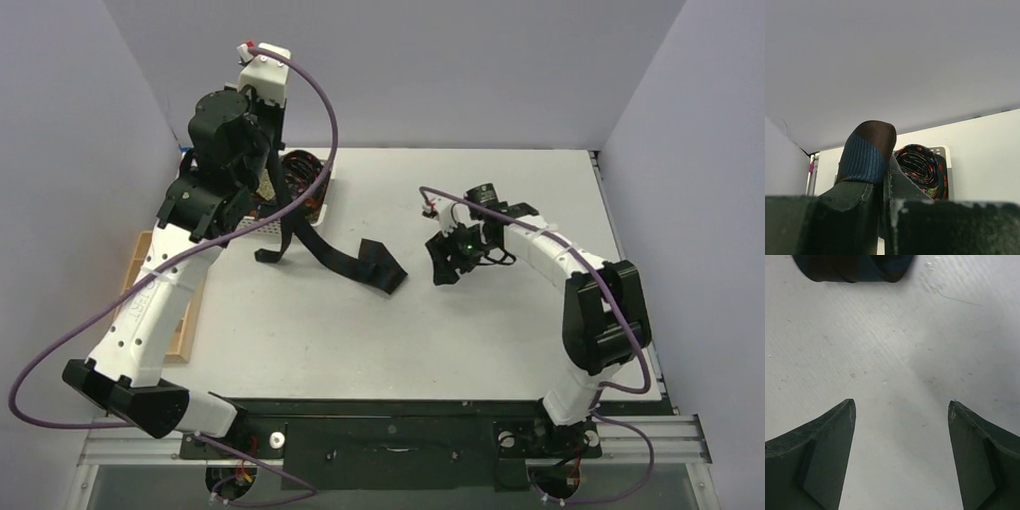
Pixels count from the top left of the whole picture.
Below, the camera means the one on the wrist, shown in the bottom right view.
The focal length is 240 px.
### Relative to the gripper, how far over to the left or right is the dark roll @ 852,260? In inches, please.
Estimate: 1.2 in left.

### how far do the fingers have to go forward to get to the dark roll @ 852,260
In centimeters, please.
7.8 cm from the fingertips.

